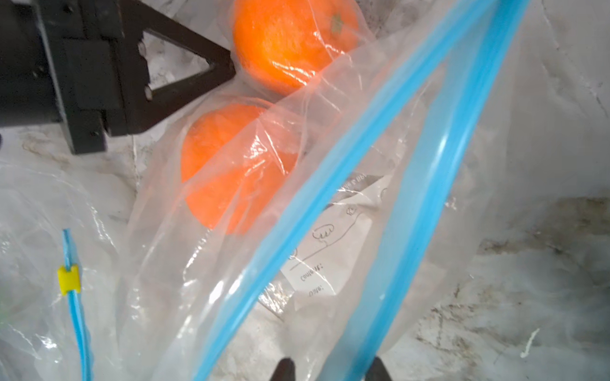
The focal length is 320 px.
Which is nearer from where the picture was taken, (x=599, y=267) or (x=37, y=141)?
(x=599, y=267)

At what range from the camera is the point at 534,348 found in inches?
6.56

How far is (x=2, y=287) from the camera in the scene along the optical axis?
1.117 feet

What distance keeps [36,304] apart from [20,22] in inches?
11.09

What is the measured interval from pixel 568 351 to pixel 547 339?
0.035 ft

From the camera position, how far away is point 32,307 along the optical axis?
0.321 metres

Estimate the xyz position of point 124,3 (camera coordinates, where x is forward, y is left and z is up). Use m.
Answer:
(0.150, 0.081, 0.078)

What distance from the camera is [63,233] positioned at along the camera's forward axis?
0.307 m

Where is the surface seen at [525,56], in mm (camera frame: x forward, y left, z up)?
(186, -137, 78)

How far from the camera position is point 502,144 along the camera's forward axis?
0.185m

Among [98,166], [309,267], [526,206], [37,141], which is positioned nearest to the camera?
[526,206]

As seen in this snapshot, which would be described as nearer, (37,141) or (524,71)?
(524,71)

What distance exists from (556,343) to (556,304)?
0.064 ft

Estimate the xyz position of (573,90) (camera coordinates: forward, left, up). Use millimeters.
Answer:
(174, -159, 55)

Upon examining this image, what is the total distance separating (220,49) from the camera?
205 millimetres

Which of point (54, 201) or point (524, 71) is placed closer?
point (524, 71)

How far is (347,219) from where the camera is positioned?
0.216 metres

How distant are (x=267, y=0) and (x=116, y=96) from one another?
0.294 ft

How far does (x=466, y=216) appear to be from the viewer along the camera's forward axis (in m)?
0.188

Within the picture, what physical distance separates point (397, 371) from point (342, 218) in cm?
9.7

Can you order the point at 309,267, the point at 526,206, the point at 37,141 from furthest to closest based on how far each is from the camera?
the point at 37,141, the point at 309,267, the point at 526,206

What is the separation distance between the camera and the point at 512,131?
0.184m

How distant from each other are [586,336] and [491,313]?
0.047 meters
